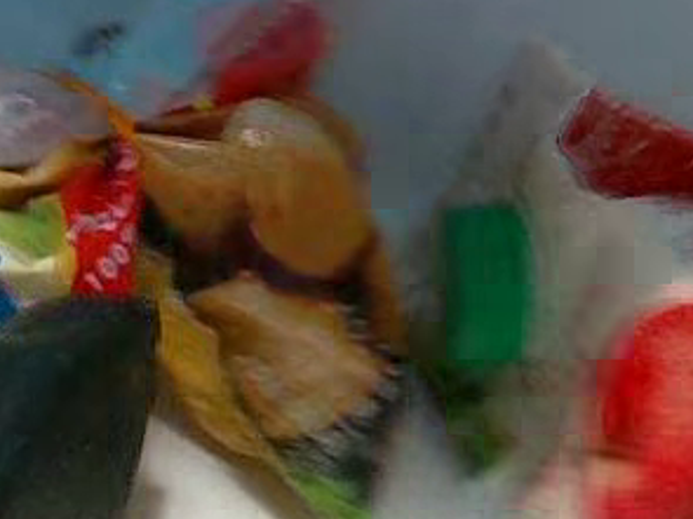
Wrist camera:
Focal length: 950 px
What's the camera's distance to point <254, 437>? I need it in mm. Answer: 126mm
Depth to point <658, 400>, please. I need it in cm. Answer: 10.9cm
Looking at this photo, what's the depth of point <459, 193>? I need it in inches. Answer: 6.5in
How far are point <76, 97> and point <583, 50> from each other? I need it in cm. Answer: 8.6cm
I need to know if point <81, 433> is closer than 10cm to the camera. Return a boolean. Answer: True
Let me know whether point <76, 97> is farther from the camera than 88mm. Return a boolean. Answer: True
